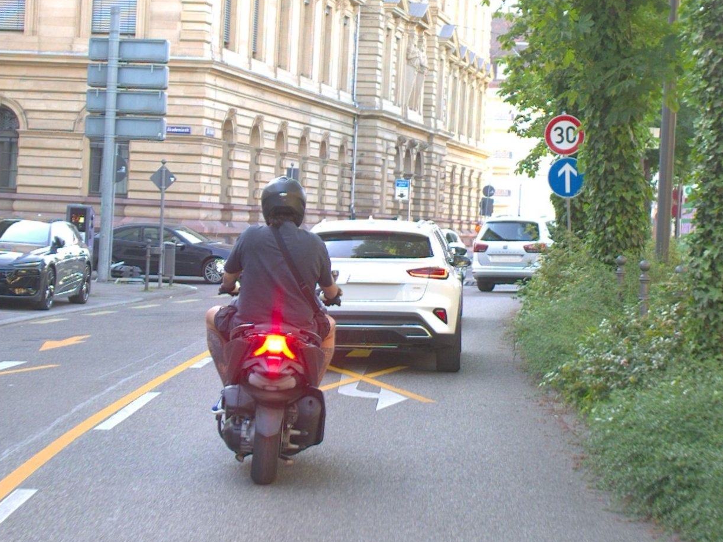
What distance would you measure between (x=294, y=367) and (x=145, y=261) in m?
33.9

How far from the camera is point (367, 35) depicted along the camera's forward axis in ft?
254

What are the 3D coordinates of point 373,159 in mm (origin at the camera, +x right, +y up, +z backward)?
(457, 4317, -78626)

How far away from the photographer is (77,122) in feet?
189

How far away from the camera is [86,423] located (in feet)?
46.4

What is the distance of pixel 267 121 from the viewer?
62.2 meters

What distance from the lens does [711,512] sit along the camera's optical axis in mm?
9069

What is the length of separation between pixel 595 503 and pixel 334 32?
202 feet

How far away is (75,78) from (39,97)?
119 centimetres

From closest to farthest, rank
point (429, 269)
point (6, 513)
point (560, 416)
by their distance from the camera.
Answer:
point (6, 513) < point (560, 416) < point (429, 269)

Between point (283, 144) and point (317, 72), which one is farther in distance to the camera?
point (317, 72)

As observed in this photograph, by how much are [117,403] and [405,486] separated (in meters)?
4.97

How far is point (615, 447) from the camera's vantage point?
39.9 ft

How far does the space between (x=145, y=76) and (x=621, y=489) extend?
3367cm

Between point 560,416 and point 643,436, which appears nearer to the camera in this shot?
point 643,436

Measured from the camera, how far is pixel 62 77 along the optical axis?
57.7 metres

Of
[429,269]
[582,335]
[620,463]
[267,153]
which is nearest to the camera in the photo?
[620,463]

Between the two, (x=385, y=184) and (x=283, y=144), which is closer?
(x=283, y=144)

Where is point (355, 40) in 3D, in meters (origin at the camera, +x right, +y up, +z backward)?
(-0.22, 8.52, -75.34)

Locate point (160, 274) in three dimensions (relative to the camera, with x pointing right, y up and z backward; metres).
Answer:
(-4.49, -0.09, -45.00)

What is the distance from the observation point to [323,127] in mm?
69900

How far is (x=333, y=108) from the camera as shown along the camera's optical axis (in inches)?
2818

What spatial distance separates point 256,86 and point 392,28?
18908 millimetres
